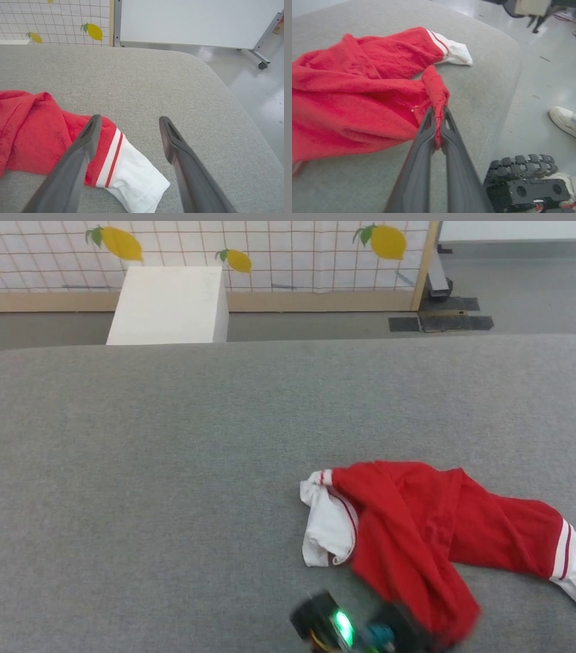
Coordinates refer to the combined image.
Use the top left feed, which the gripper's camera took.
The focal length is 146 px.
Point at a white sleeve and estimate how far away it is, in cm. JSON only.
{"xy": [136, 181], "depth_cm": 16.2}
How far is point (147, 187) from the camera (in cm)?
16.1
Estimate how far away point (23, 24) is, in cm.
76.0
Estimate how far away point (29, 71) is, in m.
0.290
